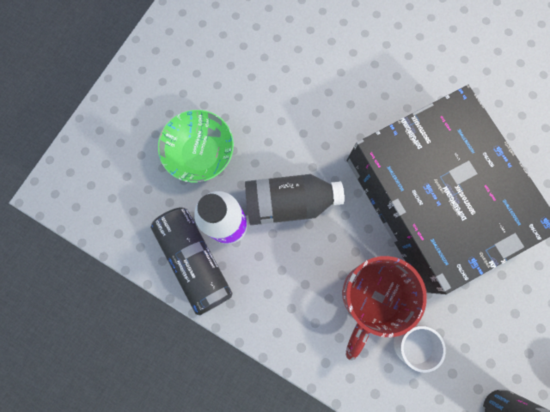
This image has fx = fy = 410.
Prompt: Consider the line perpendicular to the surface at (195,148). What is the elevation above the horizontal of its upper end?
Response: 90 degrees

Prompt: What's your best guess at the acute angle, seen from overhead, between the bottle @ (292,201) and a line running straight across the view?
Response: 6 degrees

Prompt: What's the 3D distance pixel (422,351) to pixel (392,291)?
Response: 8.3 cm

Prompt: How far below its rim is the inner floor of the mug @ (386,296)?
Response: 6.9 cm

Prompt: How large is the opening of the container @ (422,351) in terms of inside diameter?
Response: 4.8 cm

